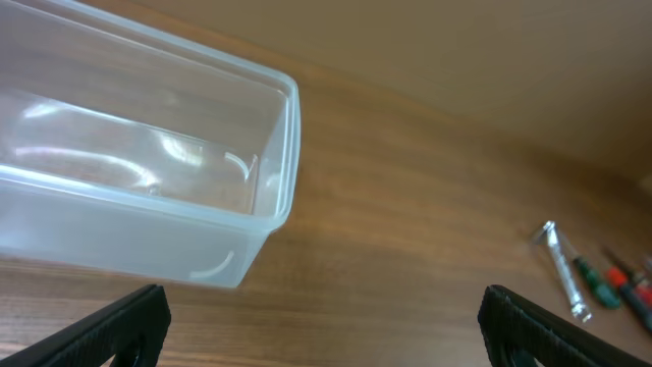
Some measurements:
Horizontally speaking, is the container seen at (x=150, y=122) right of the tool tip?
Answer: No
How far ahead along the tool axis is the container seen at (x=150, y=122) from the TCP?
Answer: Approx. 25.8 centimetres.
